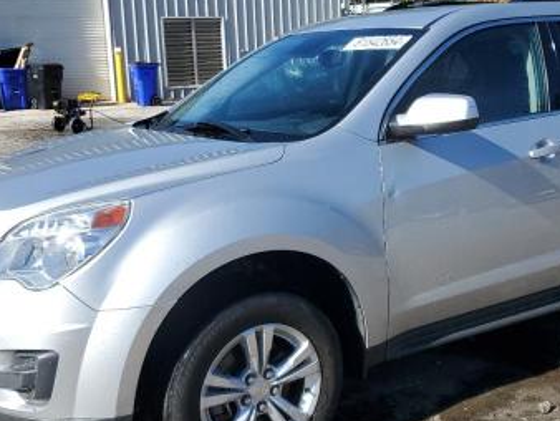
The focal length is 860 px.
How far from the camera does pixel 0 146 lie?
1400 cm

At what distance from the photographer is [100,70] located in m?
20.6

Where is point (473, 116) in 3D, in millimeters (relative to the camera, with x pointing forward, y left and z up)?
(3398, -771, 374)

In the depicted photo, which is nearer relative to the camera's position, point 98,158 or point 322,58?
point 98,158

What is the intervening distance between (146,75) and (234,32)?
3052 millimetres

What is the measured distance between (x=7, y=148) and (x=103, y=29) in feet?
24.4

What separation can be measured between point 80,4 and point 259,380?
1820cm

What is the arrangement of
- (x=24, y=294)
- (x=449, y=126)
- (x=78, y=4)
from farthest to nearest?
(x=78, y=4) > (x=449, y=126) > (x=24, y=294)

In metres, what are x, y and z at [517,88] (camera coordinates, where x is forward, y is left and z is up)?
(4.04, -1.13, 0.58)

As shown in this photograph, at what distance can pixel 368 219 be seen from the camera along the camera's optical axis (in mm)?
3412

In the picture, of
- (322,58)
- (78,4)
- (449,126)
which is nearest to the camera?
(449,126)

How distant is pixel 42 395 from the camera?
114 inches

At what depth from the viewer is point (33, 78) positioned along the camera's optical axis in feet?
61.2

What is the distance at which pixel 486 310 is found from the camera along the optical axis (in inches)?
154

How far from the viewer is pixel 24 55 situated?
18834mm

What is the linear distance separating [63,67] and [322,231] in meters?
17.8

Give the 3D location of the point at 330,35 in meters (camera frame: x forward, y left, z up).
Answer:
(4.35, -0.26, 0.88)

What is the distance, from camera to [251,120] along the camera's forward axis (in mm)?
3920

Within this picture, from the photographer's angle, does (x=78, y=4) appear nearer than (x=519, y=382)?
No

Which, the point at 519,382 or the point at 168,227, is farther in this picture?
the point at 519,382

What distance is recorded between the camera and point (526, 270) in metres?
3.97

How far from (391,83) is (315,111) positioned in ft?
1.16

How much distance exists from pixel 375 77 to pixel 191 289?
1.30 m
